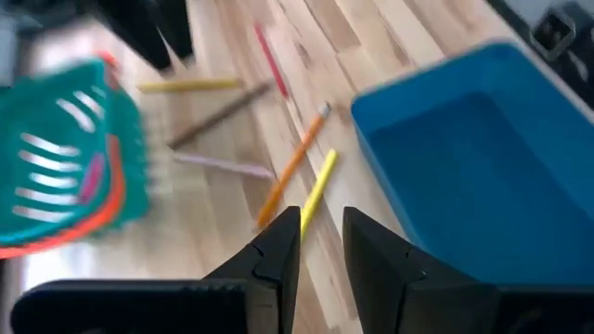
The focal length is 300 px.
Specify the displacement of the fingertips to the yellow stick at <217, 83>, resolved along the gripper's left-right, up-down and forward-back axes. A rough figure will do. Left: 13 cm, up: 2 cm, forward: 36 cm.
How far forward until the jaws are level with the orange pencil at <269, 210>? A rough figure will do. 21 cm.
My fingers vs the orange pencil at <269, 210>: how far apart, left to right? A rough figure will do. Left: 4 cm.
